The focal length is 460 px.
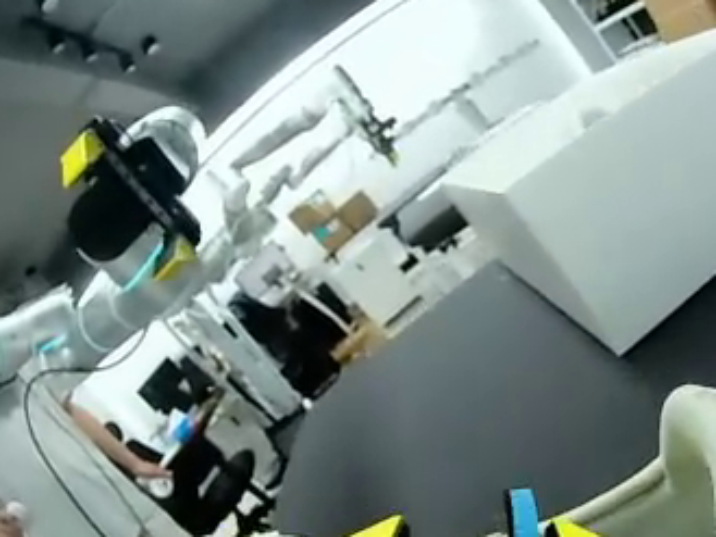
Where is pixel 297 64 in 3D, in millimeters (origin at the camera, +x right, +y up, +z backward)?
(-741, 2145, -4512)

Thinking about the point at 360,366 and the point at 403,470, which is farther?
the point at 360,366

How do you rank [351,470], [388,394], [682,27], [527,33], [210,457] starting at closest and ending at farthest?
[351,470], [388,394], [210,457], [682,27], [527,33]

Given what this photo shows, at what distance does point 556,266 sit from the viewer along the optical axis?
26.5 centimetres

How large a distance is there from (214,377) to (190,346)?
0.202 metres

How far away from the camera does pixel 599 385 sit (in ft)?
0.864

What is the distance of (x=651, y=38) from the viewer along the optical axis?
3.333 metres

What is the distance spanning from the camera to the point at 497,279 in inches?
22.62

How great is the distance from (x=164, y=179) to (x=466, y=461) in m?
0.333

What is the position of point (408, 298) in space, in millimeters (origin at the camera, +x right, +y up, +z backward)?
(421, -256, -3880)

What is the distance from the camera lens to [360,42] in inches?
172.97

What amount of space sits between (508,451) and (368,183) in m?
4.205

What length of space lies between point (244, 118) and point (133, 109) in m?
1.327

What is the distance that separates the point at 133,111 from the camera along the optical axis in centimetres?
367.7

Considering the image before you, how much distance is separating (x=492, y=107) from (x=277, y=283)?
8.902ft

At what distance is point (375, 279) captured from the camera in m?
3.847

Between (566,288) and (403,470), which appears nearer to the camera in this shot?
(566,288)

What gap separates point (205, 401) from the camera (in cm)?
211.7

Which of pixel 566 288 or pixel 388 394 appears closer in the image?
pixel 566 288

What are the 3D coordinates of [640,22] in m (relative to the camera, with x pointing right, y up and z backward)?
(2.494, 2.612, -3.472)

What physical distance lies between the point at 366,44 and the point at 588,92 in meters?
4.362

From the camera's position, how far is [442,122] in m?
4.096

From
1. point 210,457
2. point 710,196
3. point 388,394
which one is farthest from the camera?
point 210,457
